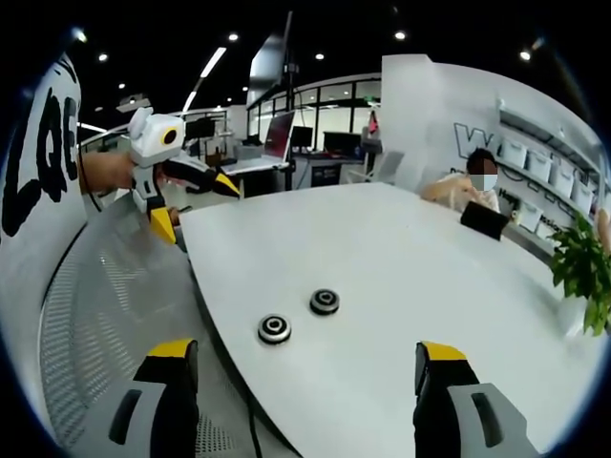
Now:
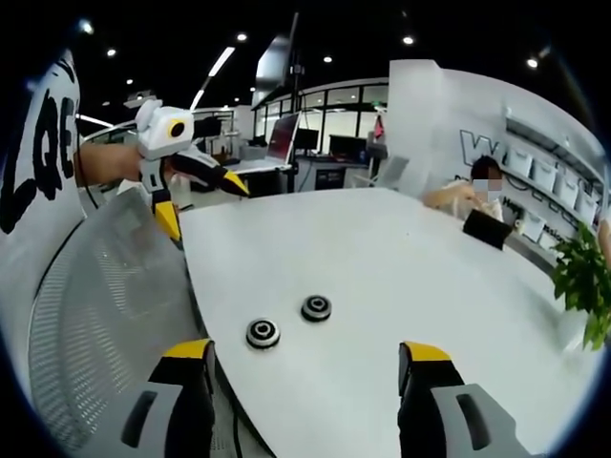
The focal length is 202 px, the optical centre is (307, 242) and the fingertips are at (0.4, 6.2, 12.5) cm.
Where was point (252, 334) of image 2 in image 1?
[264, 330]
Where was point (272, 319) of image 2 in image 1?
[283, 314]
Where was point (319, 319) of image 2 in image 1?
[328, 312]
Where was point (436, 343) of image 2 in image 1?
[451, 343]
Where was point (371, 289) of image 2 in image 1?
[376, 283]
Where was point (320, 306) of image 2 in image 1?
[328, 300]
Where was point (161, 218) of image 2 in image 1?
[157, 224]
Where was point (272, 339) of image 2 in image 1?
[283, 334]
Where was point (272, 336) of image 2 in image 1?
[284, 331]
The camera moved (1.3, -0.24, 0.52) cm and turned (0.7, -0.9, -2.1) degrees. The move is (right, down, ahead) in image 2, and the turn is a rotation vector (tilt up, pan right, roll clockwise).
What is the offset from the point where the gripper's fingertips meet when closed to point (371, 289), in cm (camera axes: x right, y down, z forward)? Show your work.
Match in image 1: (376, 283)
Lens distortion: small
Without the rotation = (376, 283) rotated by (-0.7, 0.9, 2.1) degrees = (378, 288)
Parallax in x = 378 - 371 = 7 px, too small to triangulate
Depth by eye ~ 34.5 cm
Right of the camera ~ 11.6 cm
Down from the camera ~ 8.5 cm
From the fingertips = (right, down, depth) - fingertips = (11.6, 8.5, 34.5) - (0.4, 6.2, 12.5) = (11.2, 2.3, 22.0) cm
If I closed now, would that point be between the fingertips? no
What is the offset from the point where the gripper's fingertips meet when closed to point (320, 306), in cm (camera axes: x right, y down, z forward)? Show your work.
Match in image 1: (328, 300)
Lens distortion: small
Without the rotation = (328, 300) rotated by (-0.7, 0.9, 2.1) degrees = (329, 304)
Parallax in x = 329 - 320 = 9 px, too small to triangulate
Depth by eye ~ 27.2 cm
Right of the camera ~ 1.8 cm
Down from the camera ~ 9.0 cm
From the fingertips = (right, down, depth) - fingertips = (1.8, 9.0, 27.2) - (0.4, 6.2, 12.5) = (1.4, 2.8, 14.7) cm
If I closed now, would that point be between the fingertips? no
